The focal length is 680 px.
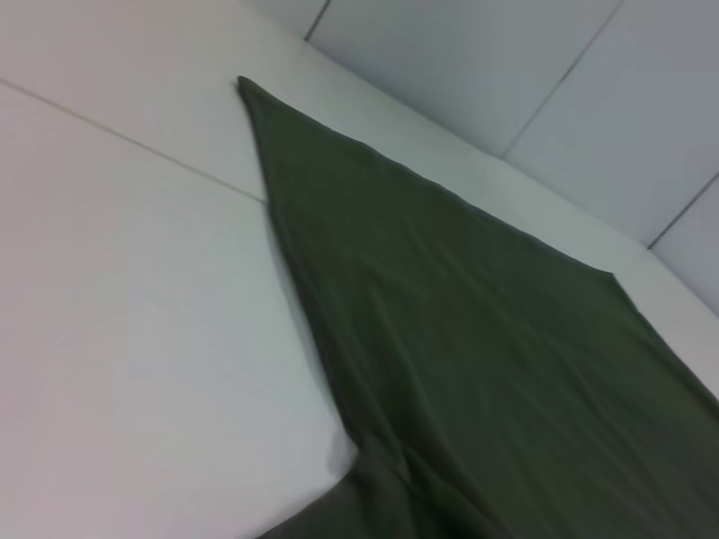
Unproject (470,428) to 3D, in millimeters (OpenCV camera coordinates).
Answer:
(60, 79, 350)

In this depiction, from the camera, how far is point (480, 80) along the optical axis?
102.7 cm

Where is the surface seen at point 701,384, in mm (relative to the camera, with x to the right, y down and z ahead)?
(344, 109, 681)

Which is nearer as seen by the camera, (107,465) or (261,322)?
(107,465)

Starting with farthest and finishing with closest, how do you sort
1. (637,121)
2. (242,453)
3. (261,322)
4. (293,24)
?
(637,121), (293,24), (261,322), (242,453)

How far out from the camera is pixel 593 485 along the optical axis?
0.38 meters

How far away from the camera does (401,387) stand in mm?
332

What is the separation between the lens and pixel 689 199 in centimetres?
124.0

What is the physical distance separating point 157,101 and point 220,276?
0.20m

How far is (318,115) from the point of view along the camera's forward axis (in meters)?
0.69

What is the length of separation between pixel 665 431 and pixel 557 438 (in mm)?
165

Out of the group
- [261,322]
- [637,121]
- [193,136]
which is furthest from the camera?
[637,121]

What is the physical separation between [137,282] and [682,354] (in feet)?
2.19

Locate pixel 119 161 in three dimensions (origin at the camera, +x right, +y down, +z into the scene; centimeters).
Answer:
(-12.7, -6.1, 37.5)

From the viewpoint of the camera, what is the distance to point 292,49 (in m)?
0.86

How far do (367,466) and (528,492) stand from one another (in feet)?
0.31

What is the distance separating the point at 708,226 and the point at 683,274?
0.307 ft

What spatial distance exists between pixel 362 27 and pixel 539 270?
464mm

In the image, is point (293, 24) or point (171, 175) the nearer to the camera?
point (171, 175)

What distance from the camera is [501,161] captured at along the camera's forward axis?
3.624 feet

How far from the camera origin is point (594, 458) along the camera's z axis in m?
0.41

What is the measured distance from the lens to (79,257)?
286mm

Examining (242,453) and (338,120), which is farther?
(338,120)
